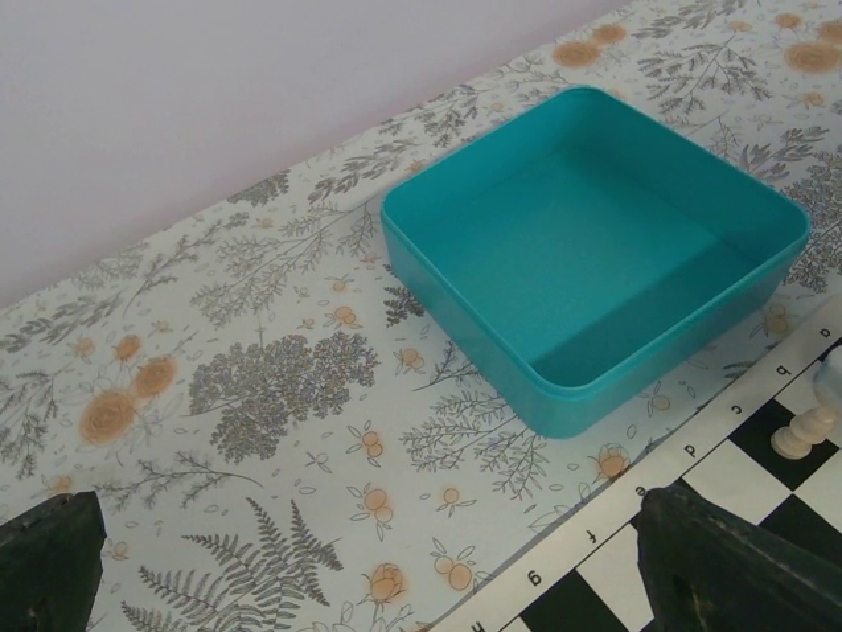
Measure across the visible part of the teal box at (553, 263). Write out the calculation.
True span ≈ 19.4 cm
Edge pixels: (451, 336), (710, 153)
Apparent span = √((710 - 451)² + (336 - 153)²) = 317 px
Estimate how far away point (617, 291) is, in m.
0.368
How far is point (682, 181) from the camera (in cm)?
37.4
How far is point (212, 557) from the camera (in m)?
0.326
